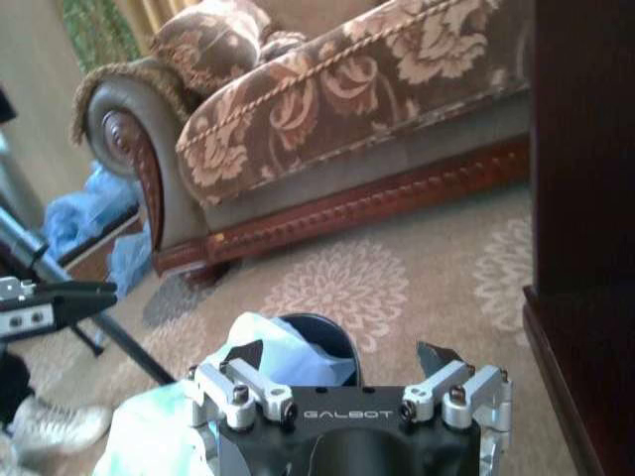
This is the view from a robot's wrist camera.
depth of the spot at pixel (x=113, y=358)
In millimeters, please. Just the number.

1073

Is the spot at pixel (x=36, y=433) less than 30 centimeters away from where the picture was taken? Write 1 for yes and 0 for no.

0

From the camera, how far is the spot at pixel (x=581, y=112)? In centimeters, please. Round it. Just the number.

45

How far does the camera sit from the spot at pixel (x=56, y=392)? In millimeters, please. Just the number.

1047

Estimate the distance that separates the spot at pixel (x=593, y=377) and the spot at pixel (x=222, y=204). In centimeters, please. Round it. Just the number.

93

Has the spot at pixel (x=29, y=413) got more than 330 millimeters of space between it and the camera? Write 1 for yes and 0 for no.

1

